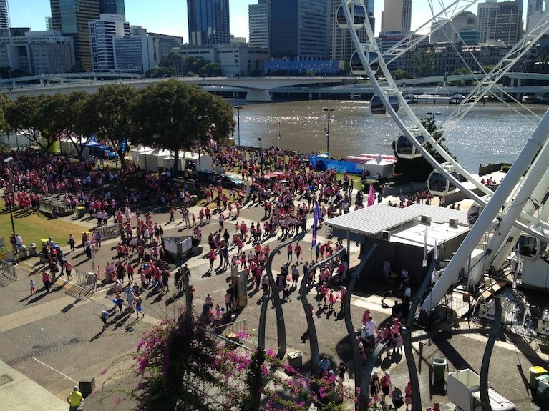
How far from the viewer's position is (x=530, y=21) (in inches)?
2235

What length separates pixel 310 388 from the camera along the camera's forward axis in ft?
46.0

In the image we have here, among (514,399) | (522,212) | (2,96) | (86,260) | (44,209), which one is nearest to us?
(514,399)

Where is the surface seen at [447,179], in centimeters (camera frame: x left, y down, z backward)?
(-666, -102, -2220)

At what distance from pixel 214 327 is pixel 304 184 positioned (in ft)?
77.7

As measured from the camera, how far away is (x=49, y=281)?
22.3m

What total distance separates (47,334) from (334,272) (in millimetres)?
11538

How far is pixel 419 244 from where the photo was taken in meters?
22.7

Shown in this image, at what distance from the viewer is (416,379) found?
35.1 feet

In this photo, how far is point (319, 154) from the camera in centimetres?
5608

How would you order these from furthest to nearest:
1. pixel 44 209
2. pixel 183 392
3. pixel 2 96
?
pixel 2 96, pixel 44 209, pixel 183 392

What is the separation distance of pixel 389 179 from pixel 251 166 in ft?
36.1

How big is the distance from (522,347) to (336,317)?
232 inches

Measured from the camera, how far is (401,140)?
77.1ft

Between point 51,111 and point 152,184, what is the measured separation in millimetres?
21219

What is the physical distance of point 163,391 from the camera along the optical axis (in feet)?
32.3

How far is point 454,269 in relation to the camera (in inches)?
757

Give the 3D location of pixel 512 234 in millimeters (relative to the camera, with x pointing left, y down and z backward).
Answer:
(-8828, 1064, -21407)

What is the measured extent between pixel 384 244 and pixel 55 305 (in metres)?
13.1

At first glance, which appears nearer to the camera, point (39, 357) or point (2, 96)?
point (39, 357)

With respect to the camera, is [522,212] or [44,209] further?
[44,209]

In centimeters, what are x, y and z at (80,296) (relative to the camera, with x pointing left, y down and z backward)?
(747, 350, -2193)

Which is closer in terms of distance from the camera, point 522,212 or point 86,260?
point 522,212
